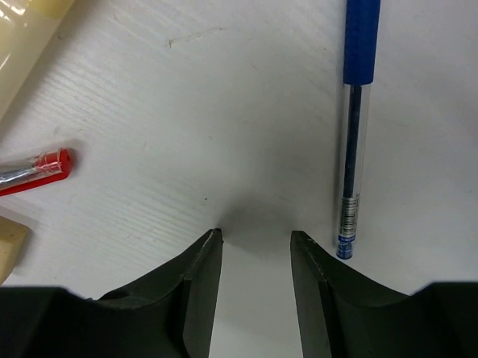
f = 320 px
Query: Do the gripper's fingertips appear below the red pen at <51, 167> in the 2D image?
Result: yes
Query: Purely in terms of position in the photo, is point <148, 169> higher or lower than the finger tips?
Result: higher
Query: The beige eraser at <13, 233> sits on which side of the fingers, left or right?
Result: left
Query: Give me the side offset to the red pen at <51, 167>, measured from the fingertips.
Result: left 7.9 cm
